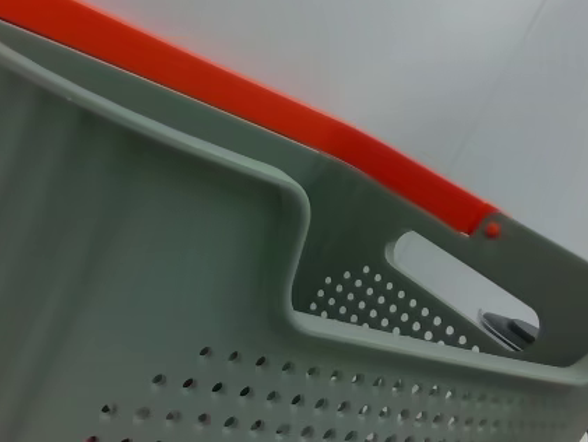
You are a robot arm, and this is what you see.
What's the range from the camera to the surface at <59, 86>?
A. 26.1 cm
B. 17.5 cm
C. 11.8 cm
-> B. 17.5 cm
How far does the camera sit from the surface at <450, 374>?
A. 16.8 cm
B. 29.3 cm
-> B. 29.3 cm
What's the distance to the surface at <338, 167> from the camera position?
A. 55.4 cm
B. 119.4 cm
C. 257.4 cm
-> A. 55.4 cm
What's the distance from my viewpoint to the surface at <316, 369>?
A. 25.4 cm
B. 45.6 cm
C. 14.1 cm
D. 7.9 cm
-> A. 25.4 cm
Does the surface at <104, 129> appear closer to the camera than the surface at <345, 169> in this picture?
A. No
B. Yes
-> B. Yes
how far between the surface at <338, 167> and the surface at <345, 169>
-> 0.5 cm
From the camera, how far is the surface at <273, 45>?
A. 74.0 cm
B. 153.0 cm
C. 106.4 cm
D. 51.5 cm
-> D. 51.5 cm
